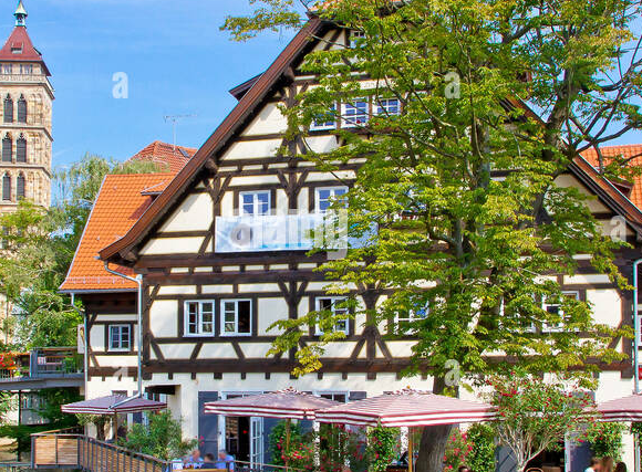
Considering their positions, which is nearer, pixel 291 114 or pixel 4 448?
pixel 291 114

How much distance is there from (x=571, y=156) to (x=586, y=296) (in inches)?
194

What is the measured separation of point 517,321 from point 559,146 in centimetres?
330

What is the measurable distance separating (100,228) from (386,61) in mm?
16923

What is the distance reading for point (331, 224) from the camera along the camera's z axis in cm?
1874

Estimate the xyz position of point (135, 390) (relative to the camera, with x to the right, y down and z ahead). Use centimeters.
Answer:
(-531, 444, 2780)

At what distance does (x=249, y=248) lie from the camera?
2344 cm

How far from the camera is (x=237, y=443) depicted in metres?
23.2

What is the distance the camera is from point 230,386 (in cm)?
2345

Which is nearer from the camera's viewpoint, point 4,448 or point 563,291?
point 563,291

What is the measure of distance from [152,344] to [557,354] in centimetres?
1177

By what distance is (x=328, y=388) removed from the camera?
22.4 m

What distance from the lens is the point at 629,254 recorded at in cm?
2219

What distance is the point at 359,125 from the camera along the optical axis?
20245 mm

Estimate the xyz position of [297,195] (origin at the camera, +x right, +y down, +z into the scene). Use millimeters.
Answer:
(-568, -955, 23252)

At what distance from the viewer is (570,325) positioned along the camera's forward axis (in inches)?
631

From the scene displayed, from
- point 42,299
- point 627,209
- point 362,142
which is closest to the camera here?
point 362,142

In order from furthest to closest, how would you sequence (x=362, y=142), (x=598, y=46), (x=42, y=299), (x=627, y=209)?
1. (x=42, y=299)
2. (x=627, y=209)
3. (x=362, y=142)
4. (x=598, y=46)

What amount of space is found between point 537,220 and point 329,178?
15.9 ft

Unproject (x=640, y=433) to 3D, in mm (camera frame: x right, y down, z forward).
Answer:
(7069, 4401, 21851)

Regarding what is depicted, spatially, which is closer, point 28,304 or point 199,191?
point 199,191

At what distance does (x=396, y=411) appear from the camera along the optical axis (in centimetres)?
1381

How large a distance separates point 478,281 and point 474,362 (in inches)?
58.2
